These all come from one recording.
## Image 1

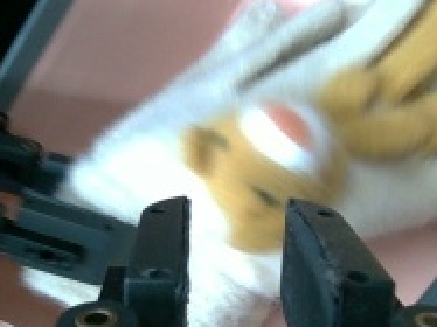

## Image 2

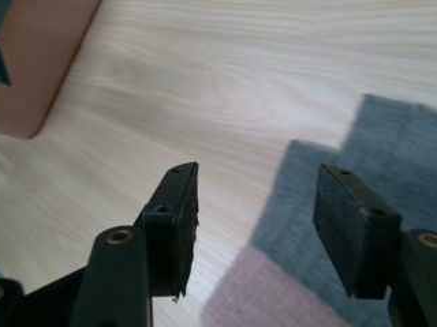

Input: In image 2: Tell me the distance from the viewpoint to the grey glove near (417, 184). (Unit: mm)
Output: 134
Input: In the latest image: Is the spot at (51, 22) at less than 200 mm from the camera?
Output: no
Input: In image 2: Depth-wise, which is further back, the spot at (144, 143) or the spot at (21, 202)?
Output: spot at (21, 202)
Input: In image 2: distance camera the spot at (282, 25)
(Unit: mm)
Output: 207
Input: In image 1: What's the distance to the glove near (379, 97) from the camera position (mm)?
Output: 172
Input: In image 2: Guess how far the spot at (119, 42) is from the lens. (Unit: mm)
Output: 309
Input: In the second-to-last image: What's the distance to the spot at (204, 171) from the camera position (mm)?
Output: 150
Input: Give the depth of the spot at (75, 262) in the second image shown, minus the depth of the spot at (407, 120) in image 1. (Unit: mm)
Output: 93
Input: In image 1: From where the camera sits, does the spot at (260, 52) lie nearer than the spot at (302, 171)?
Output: no
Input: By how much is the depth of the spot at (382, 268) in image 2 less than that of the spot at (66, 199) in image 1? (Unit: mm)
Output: 103
